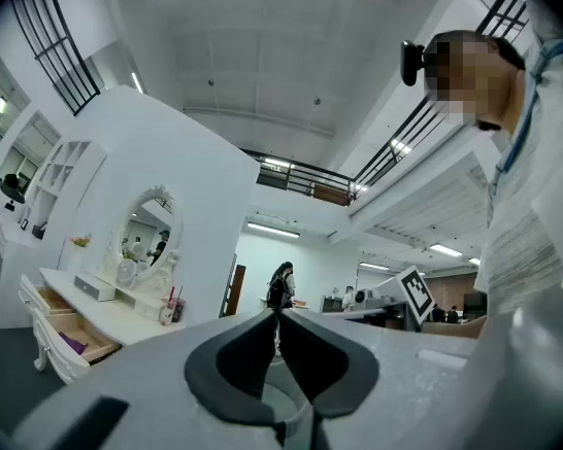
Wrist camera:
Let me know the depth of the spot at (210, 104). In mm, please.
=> 4219
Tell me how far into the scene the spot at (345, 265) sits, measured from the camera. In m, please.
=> 4.158
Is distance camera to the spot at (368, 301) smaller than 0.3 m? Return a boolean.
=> True
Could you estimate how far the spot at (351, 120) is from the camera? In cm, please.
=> 361.9
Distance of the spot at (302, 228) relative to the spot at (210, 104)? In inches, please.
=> 198.9
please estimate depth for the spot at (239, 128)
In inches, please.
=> 191.8
